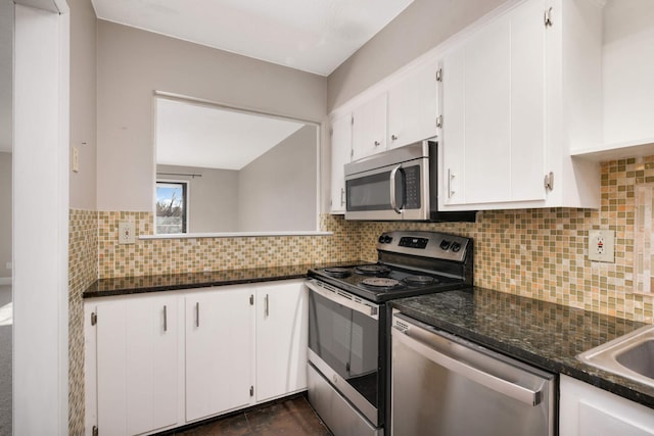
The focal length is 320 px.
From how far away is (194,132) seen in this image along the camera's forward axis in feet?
7.66

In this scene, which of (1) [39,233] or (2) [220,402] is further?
(2) [220,402]

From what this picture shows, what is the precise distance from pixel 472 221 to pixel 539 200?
1.91 ft

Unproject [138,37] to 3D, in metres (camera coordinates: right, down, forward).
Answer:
(-1.20, -1.15, 2.06)

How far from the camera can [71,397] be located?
4.54 ft

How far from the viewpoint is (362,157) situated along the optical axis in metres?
2.28

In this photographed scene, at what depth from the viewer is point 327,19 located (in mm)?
1999

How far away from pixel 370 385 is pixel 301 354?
2.40 feet

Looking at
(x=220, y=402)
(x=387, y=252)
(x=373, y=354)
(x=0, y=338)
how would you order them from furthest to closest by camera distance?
(x=0, y=338) > (x=387, y=252) > (x=220, y=402) > (x=373, y=354)

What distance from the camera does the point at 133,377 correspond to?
1705mm

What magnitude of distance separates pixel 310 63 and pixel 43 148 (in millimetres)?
1863

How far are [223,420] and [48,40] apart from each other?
82.4 inches

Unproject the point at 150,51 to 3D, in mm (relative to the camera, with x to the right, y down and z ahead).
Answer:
(-1145, -1082, 2102)

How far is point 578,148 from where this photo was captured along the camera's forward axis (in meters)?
1.18

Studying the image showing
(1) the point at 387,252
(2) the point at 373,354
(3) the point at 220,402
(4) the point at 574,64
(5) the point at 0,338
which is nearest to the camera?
(4) the point at 574,64

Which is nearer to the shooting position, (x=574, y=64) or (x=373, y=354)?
(x=574, y=64)

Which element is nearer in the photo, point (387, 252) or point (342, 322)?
point (342, 322)

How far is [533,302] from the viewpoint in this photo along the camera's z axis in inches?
57.3

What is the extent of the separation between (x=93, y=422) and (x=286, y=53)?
2.52 metres

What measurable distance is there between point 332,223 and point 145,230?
137cm

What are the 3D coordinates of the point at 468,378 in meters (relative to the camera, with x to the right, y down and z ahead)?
(0.47, 0.53, 1.07)

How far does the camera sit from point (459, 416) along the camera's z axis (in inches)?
43.8

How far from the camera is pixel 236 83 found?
2.39 meters
